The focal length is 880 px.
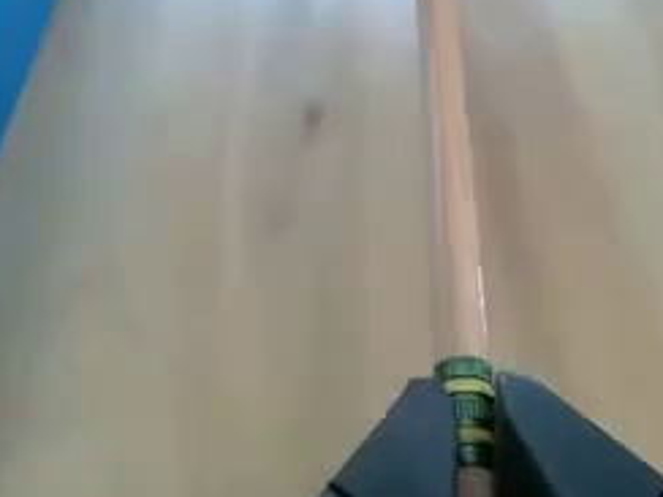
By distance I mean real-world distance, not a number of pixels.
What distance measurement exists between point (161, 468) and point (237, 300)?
3.2cm

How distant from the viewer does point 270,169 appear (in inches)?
6.51

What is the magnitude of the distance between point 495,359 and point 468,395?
0.04 metres

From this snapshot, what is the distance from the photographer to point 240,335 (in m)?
0.14

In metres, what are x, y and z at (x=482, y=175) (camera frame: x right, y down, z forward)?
(0.029, -0.014, 0.169)

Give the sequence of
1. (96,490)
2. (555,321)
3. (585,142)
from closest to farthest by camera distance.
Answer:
(96,490), (555,321), (585,142)

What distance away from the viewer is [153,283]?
145 mm

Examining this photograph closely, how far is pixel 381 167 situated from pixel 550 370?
0.05 metres

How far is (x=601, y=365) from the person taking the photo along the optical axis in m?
0.14

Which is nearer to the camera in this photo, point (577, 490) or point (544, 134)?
point (577, 490)

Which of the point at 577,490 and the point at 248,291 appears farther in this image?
the point at 248,291

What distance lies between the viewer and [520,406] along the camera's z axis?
9.1 centimetres

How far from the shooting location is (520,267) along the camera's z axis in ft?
0.50

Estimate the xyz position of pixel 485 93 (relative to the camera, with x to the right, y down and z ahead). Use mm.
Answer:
(32, -33, 185)

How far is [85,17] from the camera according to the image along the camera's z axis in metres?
0.19

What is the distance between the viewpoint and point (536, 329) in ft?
0.48

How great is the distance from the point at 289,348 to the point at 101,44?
83 mm
